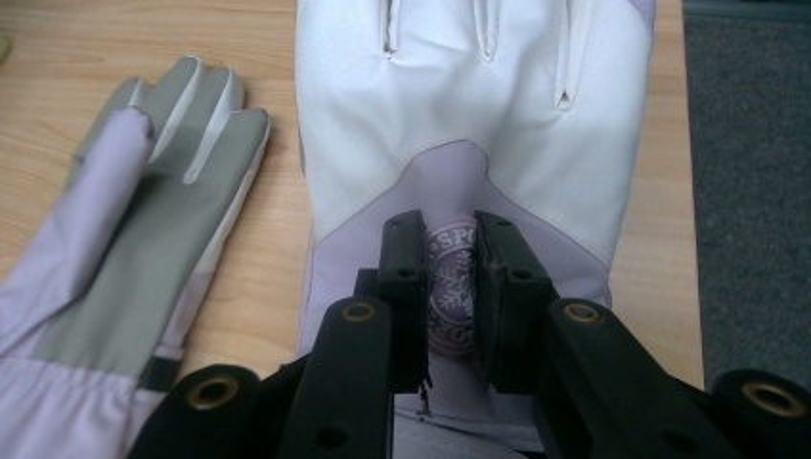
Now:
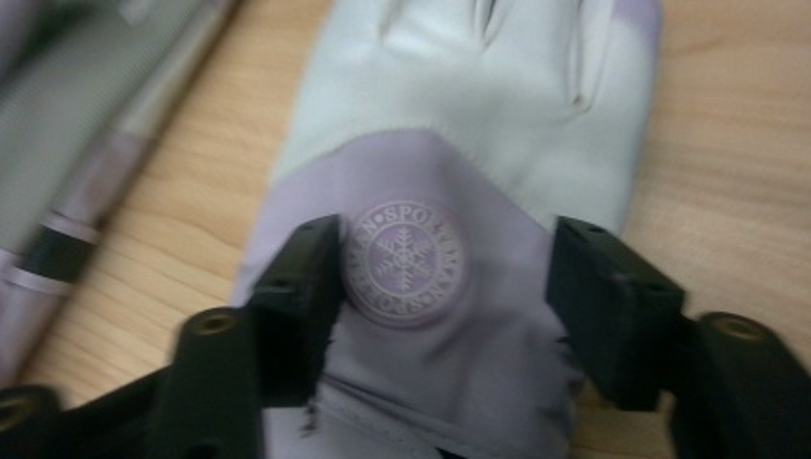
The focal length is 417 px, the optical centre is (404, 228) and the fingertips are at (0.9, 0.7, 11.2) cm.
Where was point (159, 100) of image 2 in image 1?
[219, 242]
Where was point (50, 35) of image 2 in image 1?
[134, 202]
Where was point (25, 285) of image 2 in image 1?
[143, 400]
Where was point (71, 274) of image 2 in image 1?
[167, 386]
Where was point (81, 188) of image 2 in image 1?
[173, 319]
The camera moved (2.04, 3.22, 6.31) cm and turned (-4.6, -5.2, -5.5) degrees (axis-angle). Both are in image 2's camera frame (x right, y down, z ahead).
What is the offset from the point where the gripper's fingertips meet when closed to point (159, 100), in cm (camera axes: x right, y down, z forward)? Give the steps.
Same point in image 1: (219, 242)
Lens distortion: small
Corrected for the turn = (219, 242) rotated by (4.6, 5.2, 5.5) degrees = (263, 193)
Shift in x = 263 − 159 = 104 px
Pixels from centre = 263 − 404 = -141 px
Depth = (focal length × move right − pixels from centre × move ahead) ÷ shift = (417 × 2.04 − (-141) × 6.31) ÷ 104 = (850.68 − (-889.71)) ÷ 104 = 1740.39 ÷ 104 = 16.7 cm
Right of the camera = (x − centre x) × depth ÷ focal length = (159 − 404) × 16.7 ÷ 417 = -9.8 cm
Down from the camera = (y − centre y) × depth ÷ focal length = (100 − 228) × 16.7 ÷ 417 = -5.1 cm
Offset = (right, down, depth) − fingertips = (-9.8, -5.1, 16.7) − (0.9, 0.7, 11.2) = (-10.7, -5.8, 5.5) cm
Between the fingers? no
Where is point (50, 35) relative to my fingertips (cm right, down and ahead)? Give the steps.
Same point in image 1: (134, 202)
Lens distortion: small
Corrected for the turn = (134, 202) rotated by (4.6, 5.2, 5.5) degrees = (187, 147)
Shift in x = 187 − 50 = 137 px
Pixels from centre = 187 − 404 = -217 px
Depth = (focal length × move right − pixels from centre × move ahead) ÷ shift = (417 × 2.04 − (-217) × 6.31) ÷ 137 = (850.68 − (-1369.27)) ÷ 137 = 2219.95 ÷ 137 = 16.2 cm
Right of the camera ≈ -13.9 cm
Down from the camera ≈ -7.6 cm
Offset = (right, down, depth) − fingertips = (-13.9, -7.6, 16.2) − (0.9, 0.7, 11.2) = (-14.8, -8.3, 5.0) cm
Between the fingers? no
